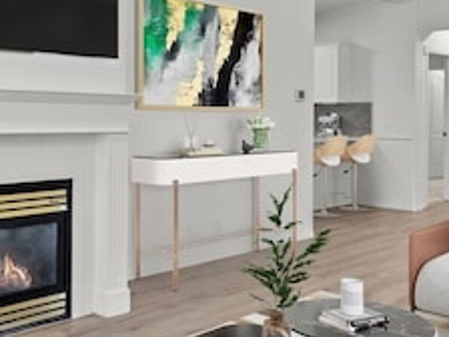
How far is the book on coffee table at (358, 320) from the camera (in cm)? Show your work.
Edges: (319, 318), (388, 324)
Real size ≈ 27.6 cm
Size in the image = √((388 - 319)² + (324 - 318)²) = 69 px
Focal length ≈ 670 px
Distance = focal length × real size / size in the image = 670 × 27.6 / 69 = 268.0 cm
